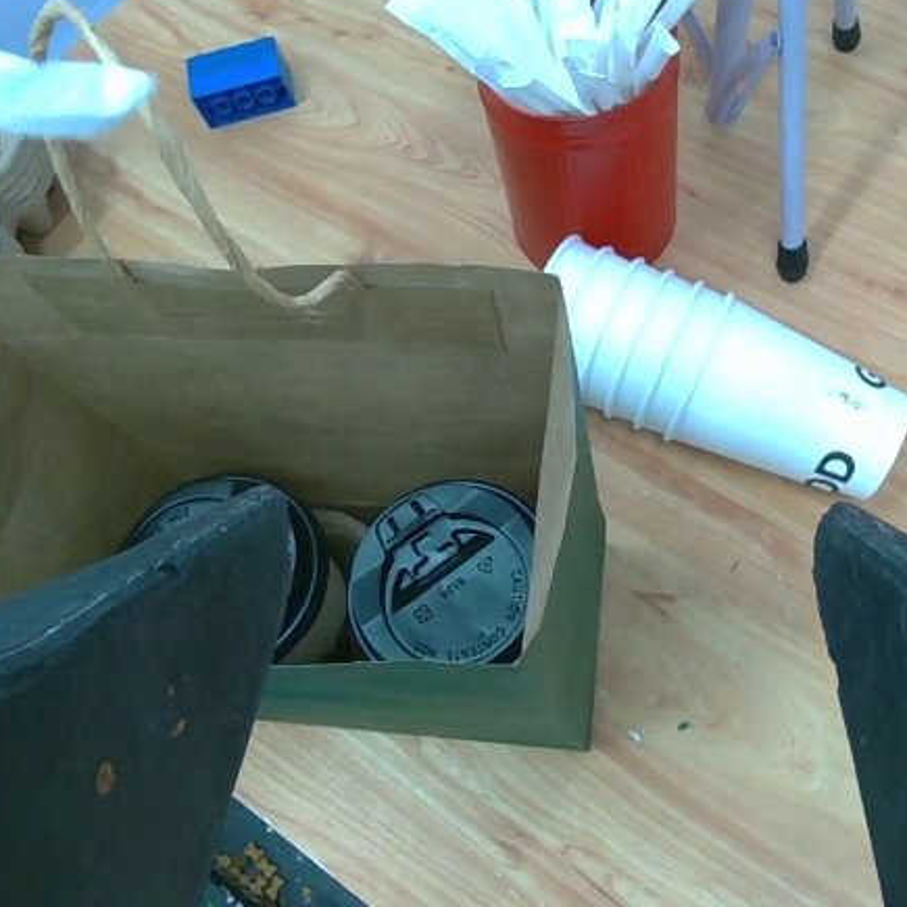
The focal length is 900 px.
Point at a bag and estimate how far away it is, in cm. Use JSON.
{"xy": [57, 384], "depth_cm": 33.5}
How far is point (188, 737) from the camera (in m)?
0.110
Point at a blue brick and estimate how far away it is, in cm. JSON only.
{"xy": [240, 84], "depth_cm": 61.0}
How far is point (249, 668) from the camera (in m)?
0.130
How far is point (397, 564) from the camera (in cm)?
36.7
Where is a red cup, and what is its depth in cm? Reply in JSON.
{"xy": [591, 167], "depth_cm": 46.2}
